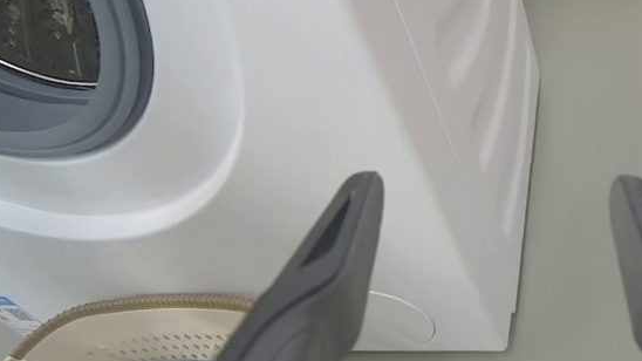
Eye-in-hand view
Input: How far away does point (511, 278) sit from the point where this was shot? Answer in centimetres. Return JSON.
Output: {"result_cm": 51.7}
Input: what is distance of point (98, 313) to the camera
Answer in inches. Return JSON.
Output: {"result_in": 24.1}
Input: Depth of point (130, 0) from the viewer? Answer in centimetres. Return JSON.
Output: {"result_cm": 35.6}
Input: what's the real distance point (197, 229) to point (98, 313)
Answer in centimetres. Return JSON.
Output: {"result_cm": 18.4}
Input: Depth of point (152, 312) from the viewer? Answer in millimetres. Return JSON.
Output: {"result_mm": 590}
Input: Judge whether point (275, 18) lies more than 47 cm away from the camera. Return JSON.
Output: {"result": false}
